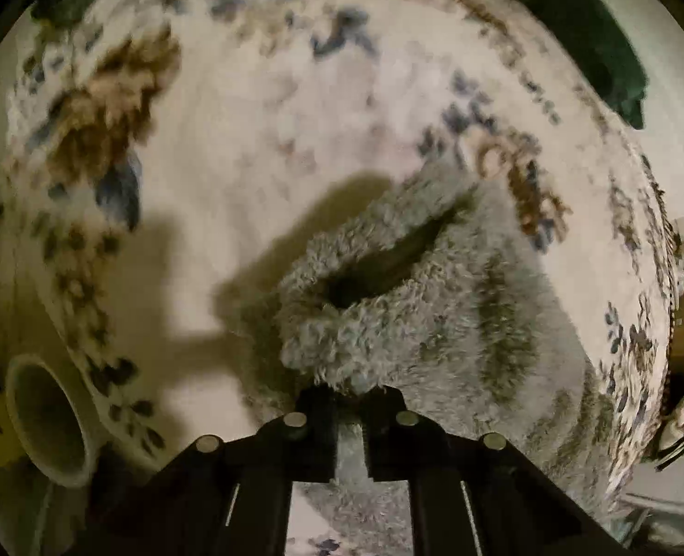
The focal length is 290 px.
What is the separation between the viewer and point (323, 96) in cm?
16.3

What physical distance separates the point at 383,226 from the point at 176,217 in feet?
0.39

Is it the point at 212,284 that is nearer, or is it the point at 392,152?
the point at 212,284

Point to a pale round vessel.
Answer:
(48, 419)

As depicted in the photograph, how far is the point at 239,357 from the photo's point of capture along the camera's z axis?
0.471ft

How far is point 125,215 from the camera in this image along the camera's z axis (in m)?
0.14

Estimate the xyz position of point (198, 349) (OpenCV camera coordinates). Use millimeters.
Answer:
(-83, 40, 144)

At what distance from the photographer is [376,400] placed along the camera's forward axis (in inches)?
3.55

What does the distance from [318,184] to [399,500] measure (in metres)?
0.20

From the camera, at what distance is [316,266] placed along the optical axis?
0.12 meters

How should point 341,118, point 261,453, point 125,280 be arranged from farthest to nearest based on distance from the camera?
point 341,118
point 125,280
point 261,453

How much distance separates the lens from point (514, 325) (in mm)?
141

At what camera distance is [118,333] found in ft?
0.42

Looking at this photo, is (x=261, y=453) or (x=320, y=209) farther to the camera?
(x=320, y=209)

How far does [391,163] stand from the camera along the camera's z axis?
16.8 cm

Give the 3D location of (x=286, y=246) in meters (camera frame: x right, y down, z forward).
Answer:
(-0.029, -0.017, 0.149)

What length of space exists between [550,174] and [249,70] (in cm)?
29.8

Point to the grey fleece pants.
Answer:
[437, 326]

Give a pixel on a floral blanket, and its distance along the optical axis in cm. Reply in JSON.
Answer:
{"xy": [252, 127], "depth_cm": 15.1}

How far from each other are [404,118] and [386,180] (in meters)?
0.06

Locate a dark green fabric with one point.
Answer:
[594,44]
